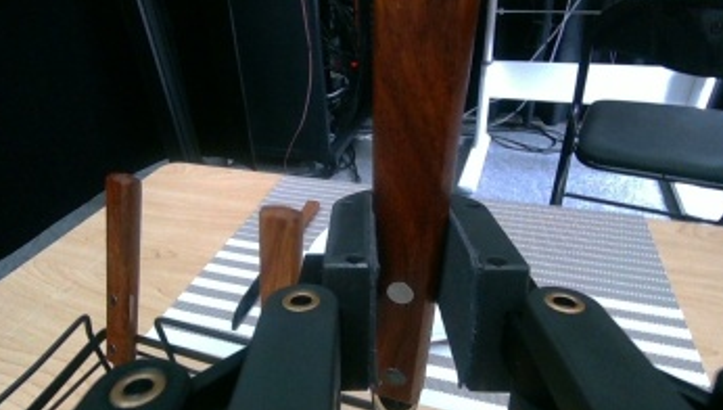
| lens-to-knife located at (x=418, y=118) distance | 8 cm |
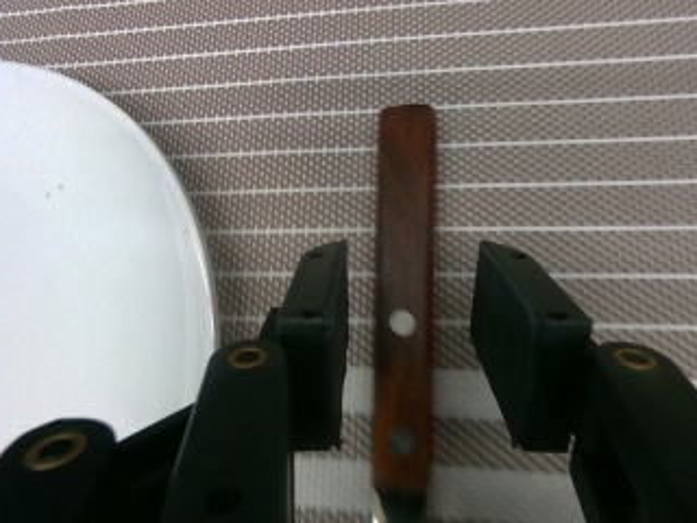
| lens-to-white plate located at (x=35, y=271) distance | 14 cm |
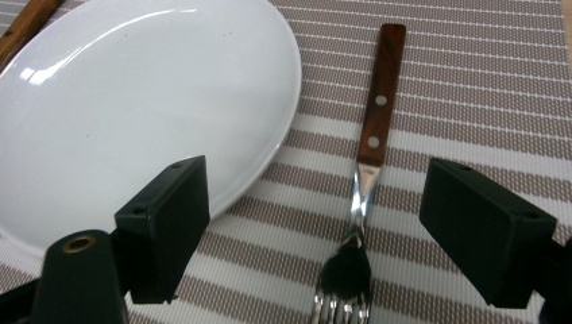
| lens-to-fork located at (x=364, y=170) distance | 15 cm |
